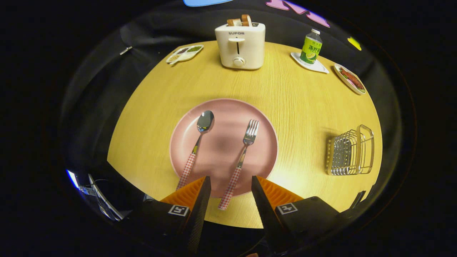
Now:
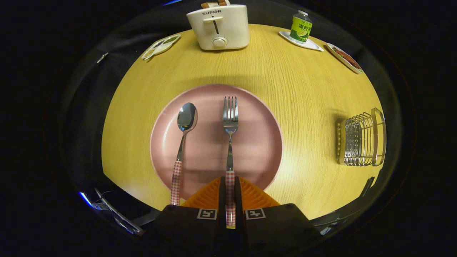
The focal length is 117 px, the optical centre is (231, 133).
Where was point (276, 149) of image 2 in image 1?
[272, 154]
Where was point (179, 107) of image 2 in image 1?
[201, 112]
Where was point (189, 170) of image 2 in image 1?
[199, 165]
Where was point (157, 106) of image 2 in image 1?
[179, 109]
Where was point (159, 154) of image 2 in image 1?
[177, 147]
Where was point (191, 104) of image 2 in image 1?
[211, 112]
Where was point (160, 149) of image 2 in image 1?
[180, 143]
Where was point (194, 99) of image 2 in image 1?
[213, 108]
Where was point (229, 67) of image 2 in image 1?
[244, 85]
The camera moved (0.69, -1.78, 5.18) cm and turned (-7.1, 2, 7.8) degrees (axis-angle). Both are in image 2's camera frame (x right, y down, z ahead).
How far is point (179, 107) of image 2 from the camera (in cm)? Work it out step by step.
Same point in image 1: (201, 112)
Lens distortion: too large to triangulate
Estimated depth ≈ 19.7 cm
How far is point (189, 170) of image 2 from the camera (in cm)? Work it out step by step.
Same point in image 1: (199, 165)
Lens distortion: too large to triangulate
Estimated depth ≈ 18.3 cm
